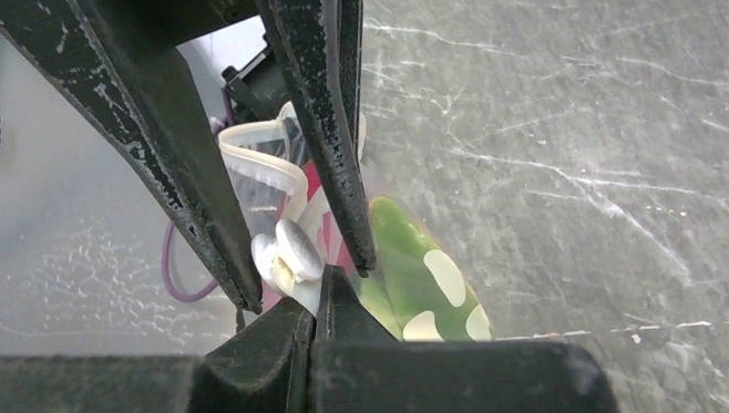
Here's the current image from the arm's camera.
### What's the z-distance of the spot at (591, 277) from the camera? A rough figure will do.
It's roughly 46cm from the lens.

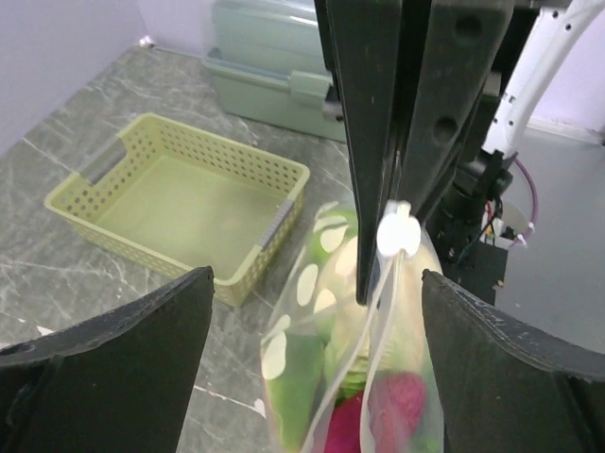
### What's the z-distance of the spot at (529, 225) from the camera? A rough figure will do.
It's roughly 60cm from the lens.

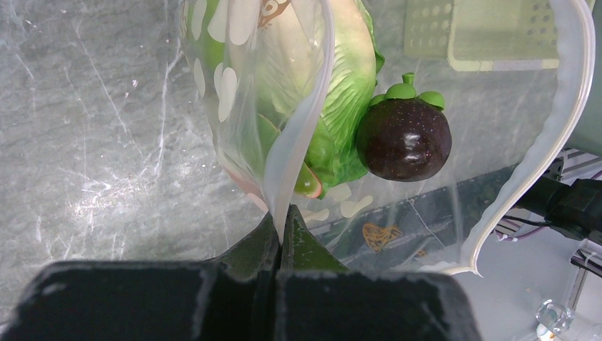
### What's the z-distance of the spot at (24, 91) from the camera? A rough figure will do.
It's roughly 26cm from the lens.

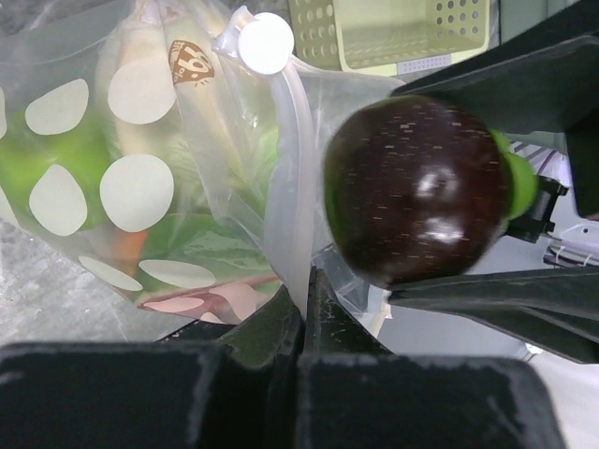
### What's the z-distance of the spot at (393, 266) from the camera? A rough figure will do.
It's roughly 12cm from the lens.

